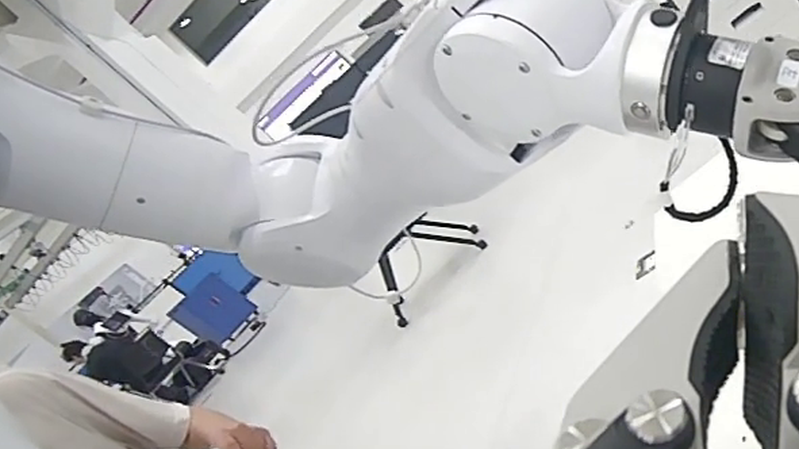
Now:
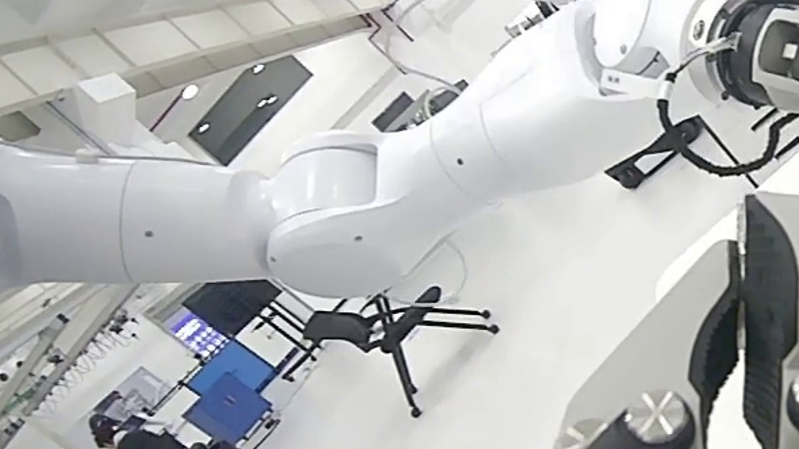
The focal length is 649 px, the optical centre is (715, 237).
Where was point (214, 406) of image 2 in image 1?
[199, 306]
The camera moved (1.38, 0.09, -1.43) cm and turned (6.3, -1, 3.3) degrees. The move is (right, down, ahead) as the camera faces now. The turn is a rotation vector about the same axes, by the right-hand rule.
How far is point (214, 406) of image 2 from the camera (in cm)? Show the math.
Same point in image 1: (199, 306)
Lens distortion: too large to triangulate
Estimated depth ~ 462.7 cm
